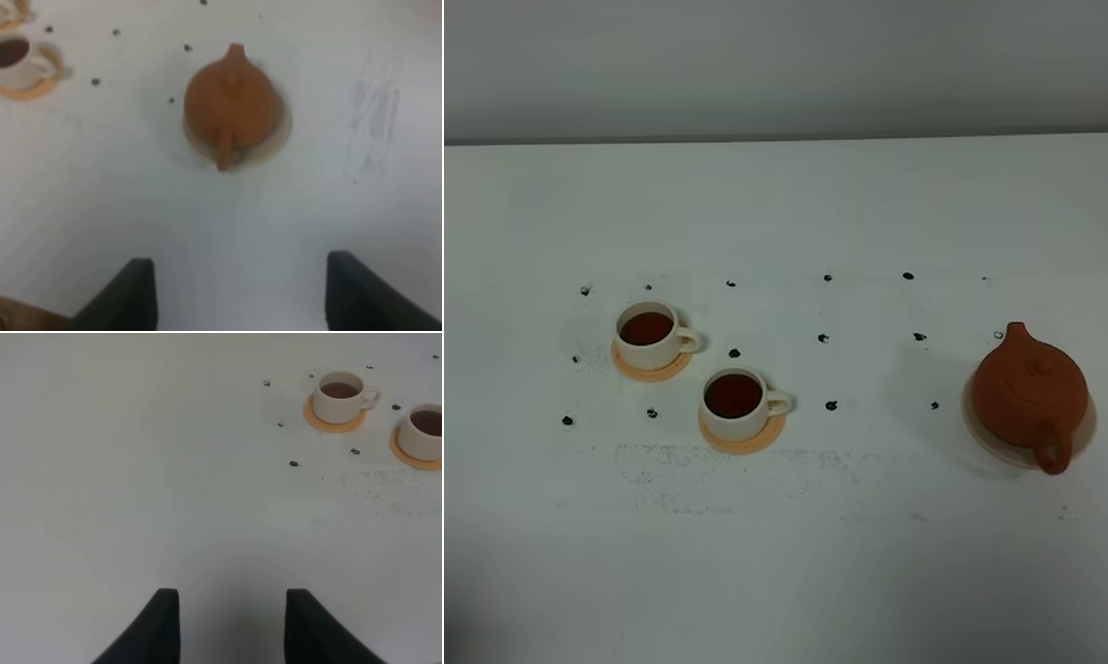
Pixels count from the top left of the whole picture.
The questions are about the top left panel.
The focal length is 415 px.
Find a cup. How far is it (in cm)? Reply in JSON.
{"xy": [17, 59], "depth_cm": 42.0}
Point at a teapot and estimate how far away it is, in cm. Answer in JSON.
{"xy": [231, 103], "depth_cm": 36.2}
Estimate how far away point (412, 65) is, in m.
0.452
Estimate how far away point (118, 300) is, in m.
0.091
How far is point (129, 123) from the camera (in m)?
0.433
